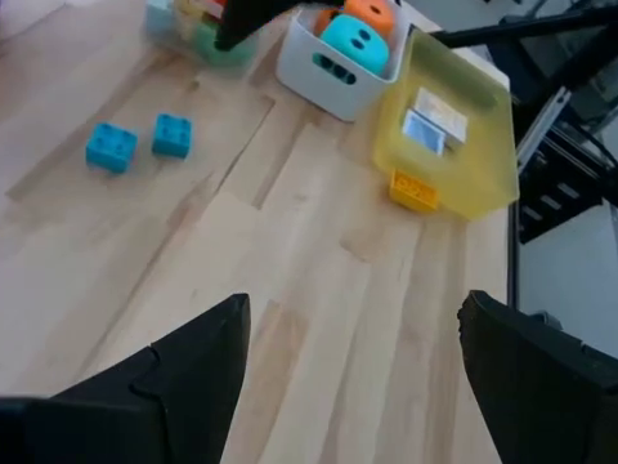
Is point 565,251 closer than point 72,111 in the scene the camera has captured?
No

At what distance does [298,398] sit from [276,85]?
36.4 centimetres

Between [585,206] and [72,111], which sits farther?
[585,206]

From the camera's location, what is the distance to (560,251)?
2.27 m

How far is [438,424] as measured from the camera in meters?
0.38

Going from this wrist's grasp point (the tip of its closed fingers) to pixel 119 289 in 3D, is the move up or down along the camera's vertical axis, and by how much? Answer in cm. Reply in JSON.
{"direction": "down", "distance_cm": 2.4}

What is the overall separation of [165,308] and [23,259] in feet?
0.34

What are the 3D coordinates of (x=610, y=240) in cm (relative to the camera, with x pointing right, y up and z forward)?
(190.5, -5.3, 257.4)

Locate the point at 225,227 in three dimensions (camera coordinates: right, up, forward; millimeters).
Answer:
(-77, 4, 388)

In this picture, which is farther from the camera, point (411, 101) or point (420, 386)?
point (411, 101)

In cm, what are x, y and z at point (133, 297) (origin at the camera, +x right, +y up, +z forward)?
(-13.6, -5.0, 32.3)

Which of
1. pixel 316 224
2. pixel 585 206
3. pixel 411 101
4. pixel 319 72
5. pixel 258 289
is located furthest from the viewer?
pixel 585 206

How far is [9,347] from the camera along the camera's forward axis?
274mm

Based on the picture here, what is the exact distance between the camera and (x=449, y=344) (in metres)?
0.44

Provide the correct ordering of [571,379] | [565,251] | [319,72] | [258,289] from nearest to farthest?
[571,379]
[258,289]
[319,72]
[565,251]

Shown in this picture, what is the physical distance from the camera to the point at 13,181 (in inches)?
12.81

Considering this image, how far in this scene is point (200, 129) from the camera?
43.1cm

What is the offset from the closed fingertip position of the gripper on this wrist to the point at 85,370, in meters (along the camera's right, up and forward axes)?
(-0.165, -0.075, 0.177)

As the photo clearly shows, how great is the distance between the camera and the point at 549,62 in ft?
5.86

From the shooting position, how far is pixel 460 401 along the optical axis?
16.02 inches

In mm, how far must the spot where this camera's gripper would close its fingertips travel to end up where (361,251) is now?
339

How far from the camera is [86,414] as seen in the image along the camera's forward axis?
0.04m

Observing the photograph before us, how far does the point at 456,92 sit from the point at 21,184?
603mm

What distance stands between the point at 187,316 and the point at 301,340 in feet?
0.33

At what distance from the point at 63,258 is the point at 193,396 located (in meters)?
0.29

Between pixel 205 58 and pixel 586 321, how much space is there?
2.30 m

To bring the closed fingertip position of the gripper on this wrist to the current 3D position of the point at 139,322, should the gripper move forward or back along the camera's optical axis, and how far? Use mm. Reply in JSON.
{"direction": "forward", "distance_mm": 206}
